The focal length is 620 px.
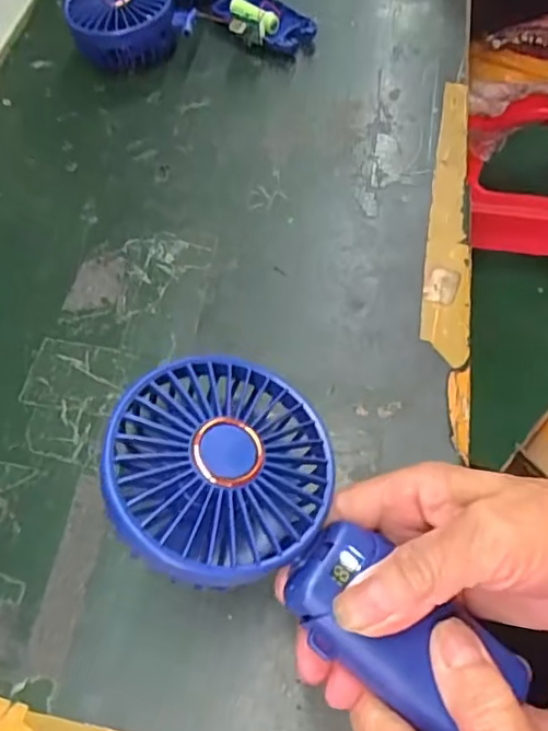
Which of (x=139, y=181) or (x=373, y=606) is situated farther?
(x=139, y=181)

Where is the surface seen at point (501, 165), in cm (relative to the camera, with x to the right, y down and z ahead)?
(49.1, -43.1, 133.0)

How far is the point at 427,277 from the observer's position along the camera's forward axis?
393mm

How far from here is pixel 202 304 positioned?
393 mm

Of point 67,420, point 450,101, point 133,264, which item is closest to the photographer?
point 67,420

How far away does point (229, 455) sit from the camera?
0.234 meters

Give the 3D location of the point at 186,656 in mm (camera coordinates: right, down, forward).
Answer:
(-41, 137, 297)

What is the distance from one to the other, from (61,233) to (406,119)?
10.47 inches

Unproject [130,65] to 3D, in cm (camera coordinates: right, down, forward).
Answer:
(-11.4, -23.8, 49.1)

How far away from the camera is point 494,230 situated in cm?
111.2

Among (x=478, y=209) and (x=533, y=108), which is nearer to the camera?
(x=533, y=108)

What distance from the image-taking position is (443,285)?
388 mm

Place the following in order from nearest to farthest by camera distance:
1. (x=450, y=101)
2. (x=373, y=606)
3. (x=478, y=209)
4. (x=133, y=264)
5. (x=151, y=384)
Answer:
1. (x=373, y=606)
2. (x=151, y=384)
3. (x=133, y=264)
4. (x=450, y=101)
5. (x=478, y=209)

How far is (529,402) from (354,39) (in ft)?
2.697

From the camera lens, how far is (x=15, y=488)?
0.344 meters

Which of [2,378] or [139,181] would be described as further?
[139,181]

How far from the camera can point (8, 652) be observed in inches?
11.95

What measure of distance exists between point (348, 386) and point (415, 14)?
352 mm

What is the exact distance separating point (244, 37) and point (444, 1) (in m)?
0.179

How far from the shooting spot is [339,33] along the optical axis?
0.513 meters

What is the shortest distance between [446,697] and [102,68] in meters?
0.493

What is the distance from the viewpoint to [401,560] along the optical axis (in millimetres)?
221

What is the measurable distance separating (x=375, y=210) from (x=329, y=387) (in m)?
0.138
